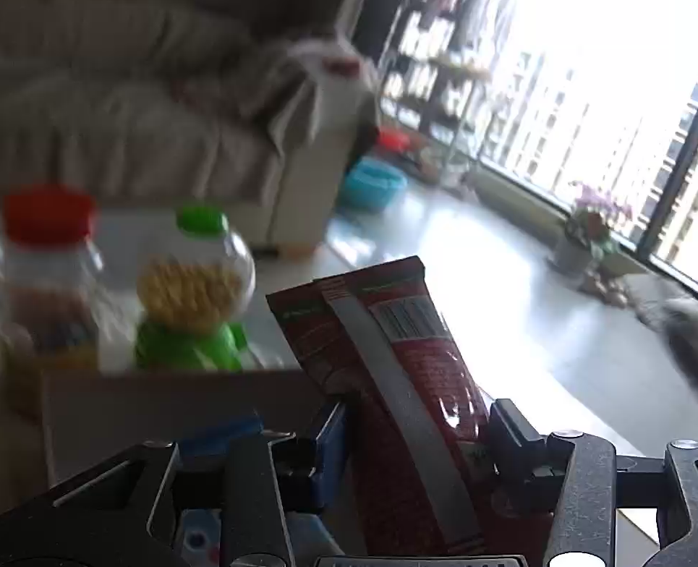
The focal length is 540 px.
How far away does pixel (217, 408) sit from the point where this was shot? 33.7 centimetres.
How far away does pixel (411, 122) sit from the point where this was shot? 382.6 centimetres.
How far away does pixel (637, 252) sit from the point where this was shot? 273.9 centimetres.
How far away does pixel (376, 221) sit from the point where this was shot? 252.2 centimetres.
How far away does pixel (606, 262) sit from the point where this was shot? 274.6 centimetres.
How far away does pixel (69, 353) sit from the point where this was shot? 32.1 centimetres.
